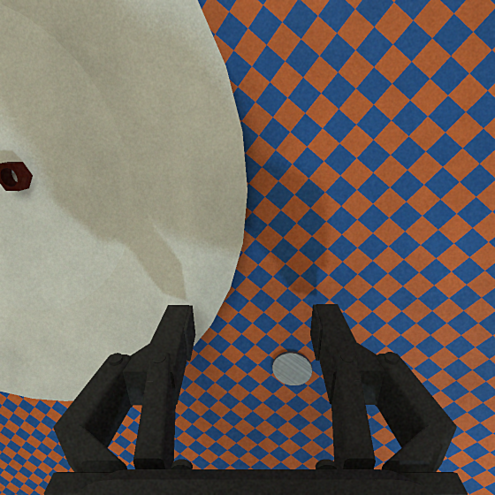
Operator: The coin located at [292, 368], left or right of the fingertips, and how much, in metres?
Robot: 0.02 metres right
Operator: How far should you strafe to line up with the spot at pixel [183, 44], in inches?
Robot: 1 inch left
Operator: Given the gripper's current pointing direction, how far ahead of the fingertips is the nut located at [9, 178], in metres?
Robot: ~0.04 metres
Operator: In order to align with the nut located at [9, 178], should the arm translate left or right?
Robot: left
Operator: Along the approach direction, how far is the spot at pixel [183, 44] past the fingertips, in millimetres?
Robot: ~26 millimetres
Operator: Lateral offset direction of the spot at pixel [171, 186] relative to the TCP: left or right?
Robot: left
